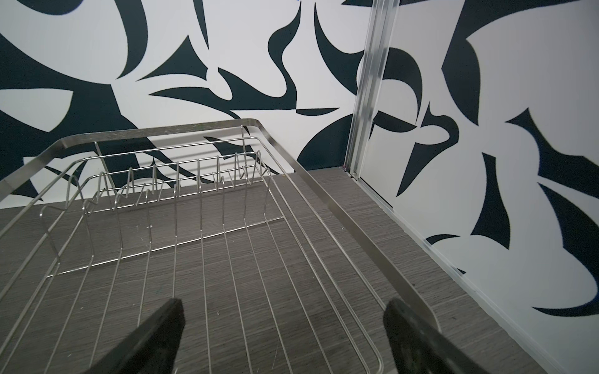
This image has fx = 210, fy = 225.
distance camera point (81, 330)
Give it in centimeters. 20.9
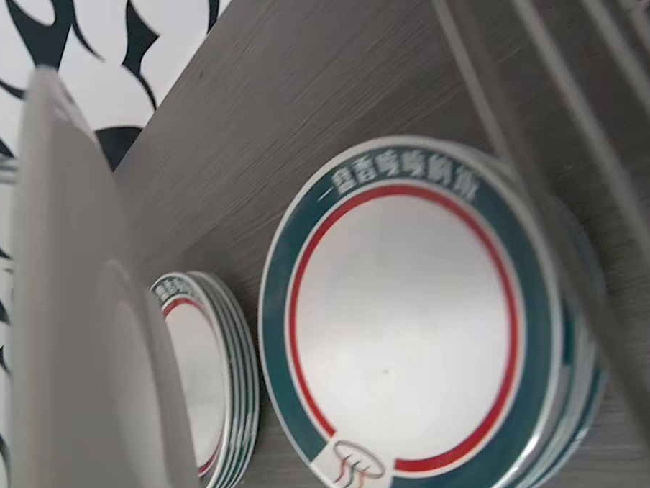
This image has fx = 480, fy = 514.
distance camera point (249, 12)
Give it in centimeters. 46.0
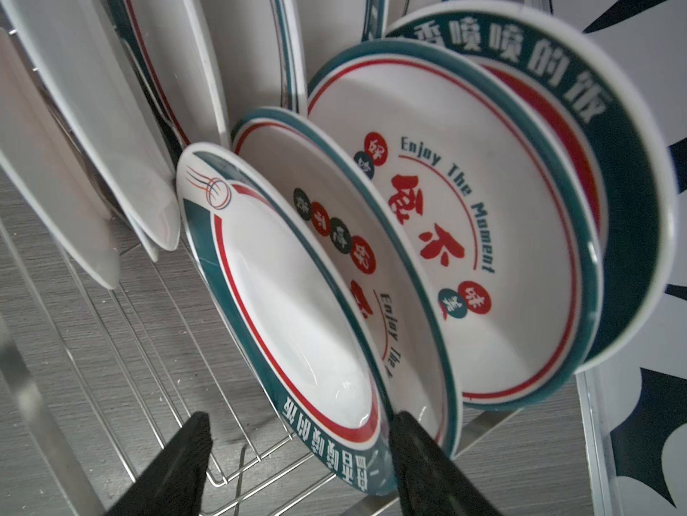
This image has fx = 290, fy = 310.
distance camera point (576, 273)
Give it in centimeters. 11.1
